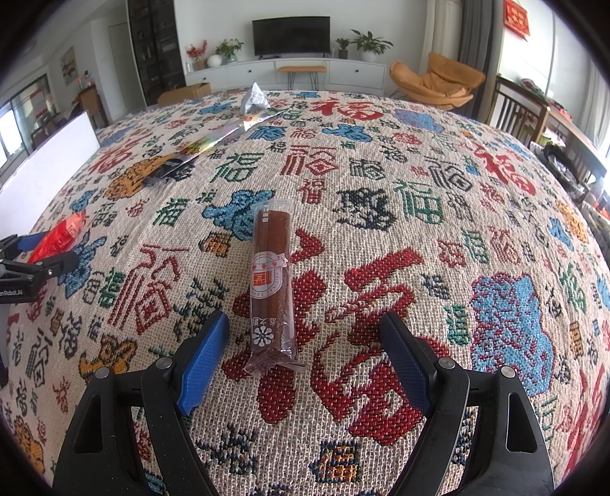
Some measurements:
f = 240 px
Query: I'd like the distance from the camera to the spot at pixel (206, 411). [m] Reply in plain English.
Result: From the viewpoint of this photo, the spot at pixel (206, 411) is 0.086 m away.
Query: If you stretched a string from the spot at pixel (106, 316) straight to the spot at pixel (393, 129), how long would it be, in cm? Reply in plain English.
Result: The distance separating the spot at pixel (106, 316) and the spot at pixel (393, 129) is roughly 36.4 cm.
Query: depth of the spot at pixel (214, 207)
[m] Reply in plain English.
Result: From where the picture was taken, the spot at pixel (214, 207) is about 0.173 m away.
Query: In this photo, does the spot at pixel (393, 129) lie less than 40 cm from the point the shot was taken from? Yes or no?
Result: yes
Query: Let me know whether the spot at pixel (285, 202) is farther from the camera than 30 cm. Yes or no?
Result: no
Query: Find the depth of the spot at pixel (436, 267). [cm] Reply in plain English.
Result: The z-distance from the camera to the spot at pixel (436, 267) is 13.6 cm.
